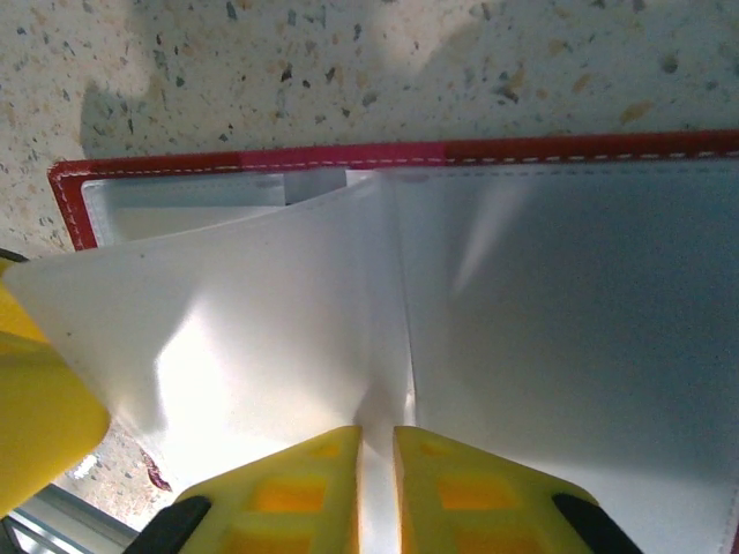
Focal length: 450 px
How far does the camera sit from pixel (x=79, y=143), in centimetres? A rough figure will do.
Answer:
approximately 11 centimetres
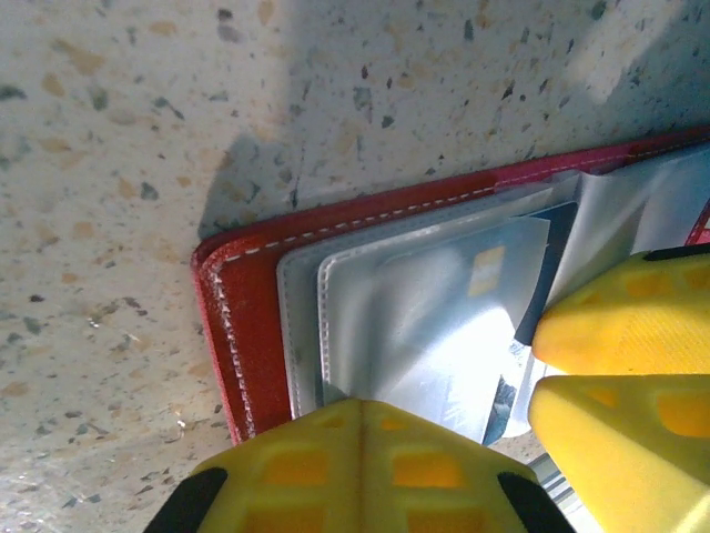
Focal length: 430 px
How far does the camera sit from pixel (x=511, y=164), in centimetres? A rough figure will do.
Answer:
approximately 9 centimetres
